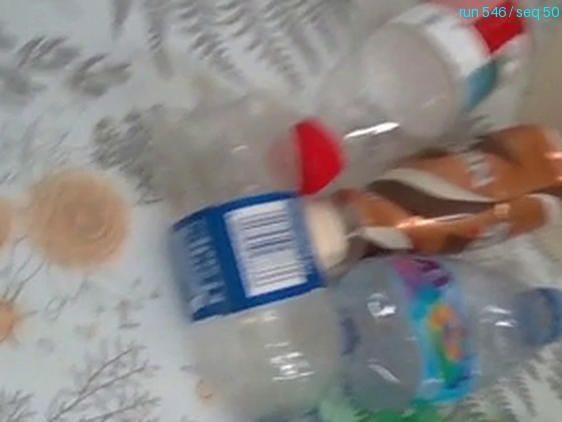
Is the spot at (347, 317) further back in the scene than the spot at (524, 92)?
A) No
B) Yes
A

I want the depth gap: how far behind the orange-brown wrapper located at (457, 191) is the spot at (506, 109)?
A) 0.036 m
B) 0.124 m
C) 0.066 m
B

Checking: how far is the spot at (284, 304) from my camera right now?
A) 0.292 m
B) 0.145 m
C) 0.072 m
A

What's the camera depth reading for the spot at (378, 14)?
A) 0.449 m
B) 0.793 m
A

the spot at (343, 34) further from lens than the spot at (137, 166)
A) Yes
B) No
A

